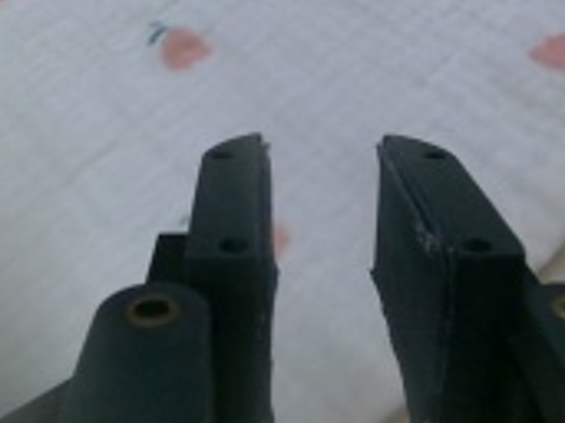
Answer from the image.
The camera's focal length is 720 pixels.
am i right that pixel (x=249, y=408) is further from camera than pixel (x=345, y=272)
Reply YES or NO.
NO
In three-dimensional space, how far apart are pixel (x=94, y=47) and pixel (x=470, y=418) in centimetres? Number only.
19.0
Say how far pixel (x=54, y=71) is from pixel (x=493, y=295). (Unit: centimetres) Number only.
18.9
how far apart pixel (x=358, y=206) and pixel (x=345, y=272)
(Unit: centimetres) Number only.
1.8
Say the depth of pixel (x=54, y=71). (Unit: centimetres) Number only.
22.8
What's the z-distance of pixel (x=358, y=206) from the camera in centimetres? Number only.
18.0
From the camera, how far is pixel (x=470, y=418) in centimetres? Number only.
7.7
